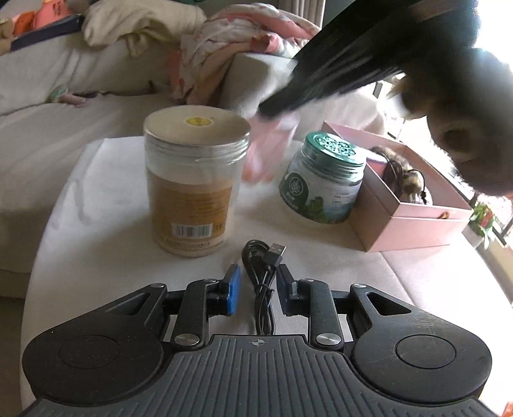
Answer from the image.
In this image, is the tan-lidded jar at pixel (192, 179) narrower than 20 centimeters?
Yes.
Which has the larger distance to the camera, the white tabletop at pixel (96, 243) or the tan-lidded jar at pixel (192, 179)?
The white tabletop.
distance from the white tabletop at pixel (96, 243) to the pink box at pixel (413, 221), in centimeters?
Roughly 31.2 centimeters.
